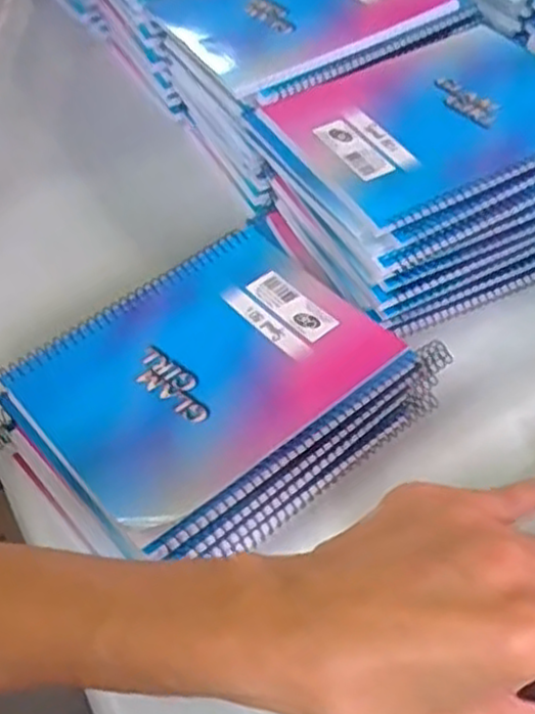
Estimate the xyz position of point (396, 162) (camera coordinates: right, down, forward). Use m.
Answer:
(0.083, -0.126, 0.514)

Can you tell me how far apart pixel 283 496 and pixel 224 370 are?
8.3 cm

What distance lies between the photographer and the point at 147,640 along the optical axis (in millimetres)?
254

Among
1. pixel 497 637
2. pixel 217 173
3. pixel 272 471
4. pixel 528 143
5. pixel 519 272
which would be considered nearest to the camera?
pixel 497 637

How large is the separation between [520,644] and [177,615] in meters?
0.107

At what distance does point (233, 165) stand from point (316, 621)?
1.544 ft

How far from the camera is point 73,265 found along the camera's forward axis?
669mm

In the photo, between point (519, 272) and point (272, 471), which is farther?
point (519, 272)

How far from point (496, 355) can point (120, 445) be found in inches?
10.47

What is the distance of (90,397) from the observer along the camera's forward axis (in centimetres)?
45.6

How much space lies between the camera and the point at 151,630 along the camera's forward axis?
0.256 metres

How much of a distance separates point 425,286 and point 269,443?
172mm

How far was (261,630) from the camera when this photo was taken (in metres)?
0.242

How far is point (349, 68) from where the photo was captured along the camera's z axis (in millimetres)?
586

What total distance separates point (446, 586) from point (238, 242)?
340mm

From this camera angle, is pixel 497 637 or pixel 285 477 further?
pixel 285 477

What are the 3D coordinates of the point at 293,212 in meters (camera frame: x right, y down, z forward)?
(0.019, -0.111, 0.602)

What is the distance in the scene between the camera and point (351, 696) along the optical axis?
0.230 metres

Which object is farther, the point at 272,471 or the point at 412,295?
the point at 412,295

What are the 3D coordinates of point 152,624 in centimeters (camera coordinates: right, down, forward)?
(-3.8, 8.9, 25.7)

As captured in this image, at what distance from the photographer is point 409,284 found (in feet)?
1.708

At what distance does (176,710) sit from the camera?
0.393 metres

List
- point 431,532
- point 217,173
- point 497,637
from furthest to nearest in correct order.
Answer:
point 217,173 → point 431,532 → point 497,637
